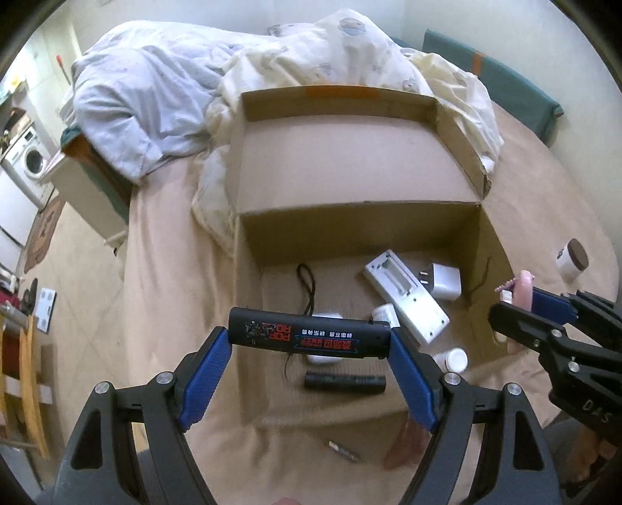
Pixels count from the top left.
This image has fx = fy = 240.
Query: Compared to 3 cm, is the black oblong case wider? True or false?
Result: false
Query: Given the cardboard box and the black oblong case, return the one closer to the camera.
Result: black oblong case
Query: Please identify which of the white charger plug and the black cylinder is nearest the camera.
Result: black cylinder
